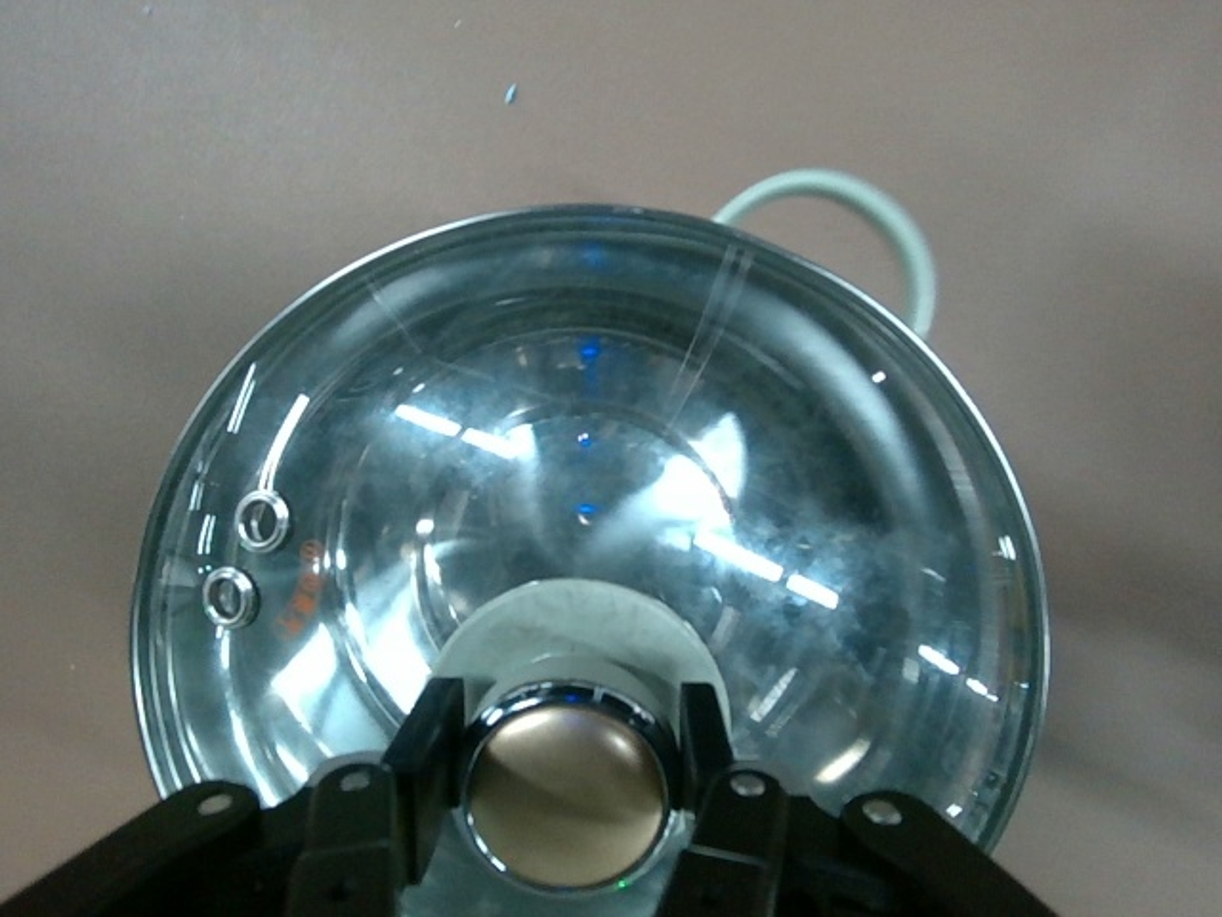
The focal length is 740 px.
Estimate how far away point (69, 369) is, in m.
0.323
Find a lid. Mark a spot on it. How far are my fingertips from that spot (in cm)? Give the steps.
Where the fingertips would meet: pixel (570, 746), depth ≈ 16.4 cm
Lid: pixel (646, 402), depth ≈ 20.2 cm
Ahead = object depth − fingertip depth = 20.2 − 16.4 = 3.8 cm
Right of the fingertips ≈ 1.8 cm
Down from the fingertips ≈ -8.0 cm
Distance = √(ahead² + right² + down²) = √(3.8² + 1.8² + (-8.0)²) = 9.0 cm
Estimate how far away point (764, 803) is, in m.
0.111
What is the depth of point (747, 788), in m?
0.115
